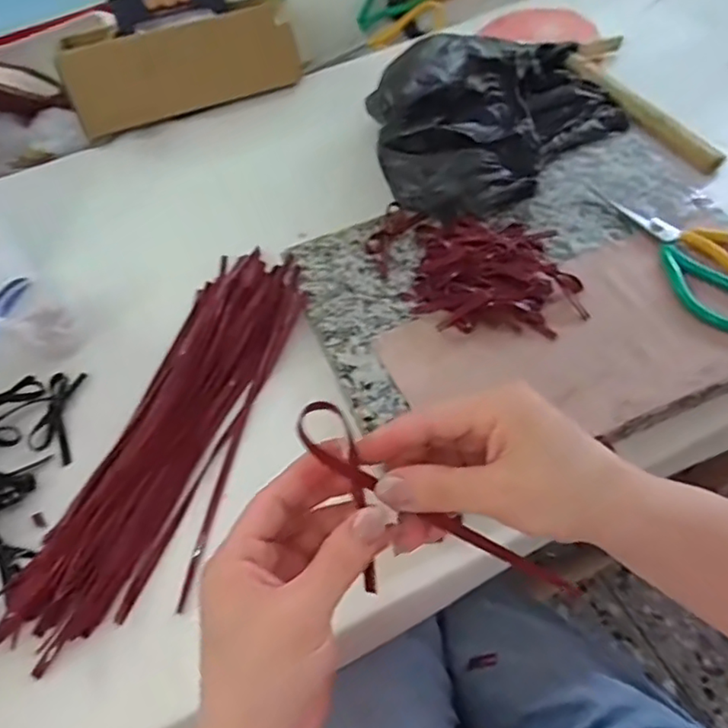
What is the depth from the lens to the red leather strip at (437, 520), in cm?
29.9
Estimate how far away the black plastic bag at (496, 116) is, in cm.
60.8
